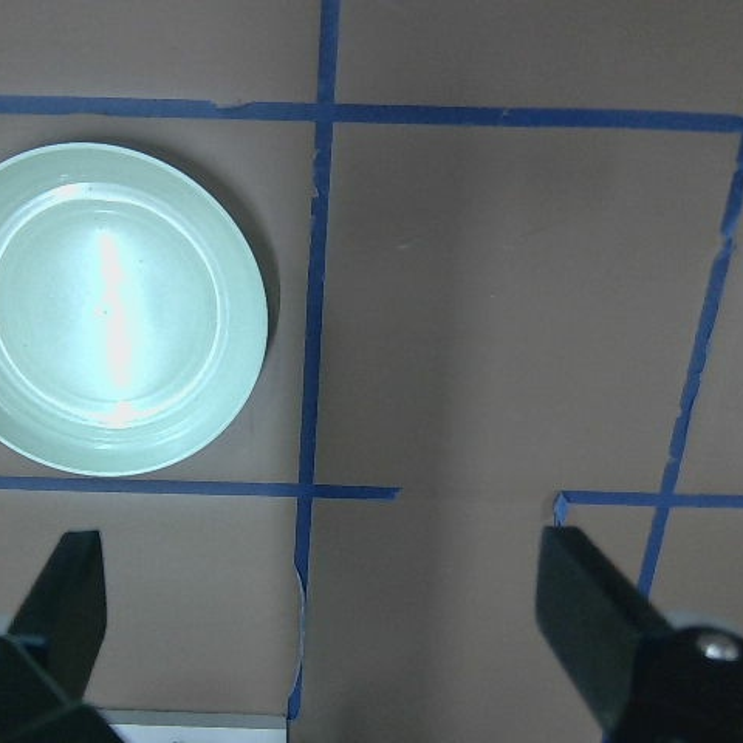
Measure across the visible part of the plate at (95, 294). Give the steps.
True span ≈ 19.6 cm
Opposite edges: (23, 452), (167, 164)
Span in the image = √((167 - 23)² + (452 - 164)²) = 322 px
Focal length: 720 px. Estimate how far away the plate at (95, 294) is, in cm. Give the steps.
Depth = focal length · true span / span in the image = 720 · 19.6 / 322 = 43.8 cm
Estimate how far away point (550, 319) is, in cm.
43.9
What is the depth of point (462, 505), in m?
0.482
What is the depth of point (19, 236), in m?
0.417
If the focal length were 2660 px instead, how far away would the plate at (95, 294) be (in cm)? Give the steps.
Depth = focal length · true span / span in the image = 2660 · 19.6 / 322 = 161.9 cm
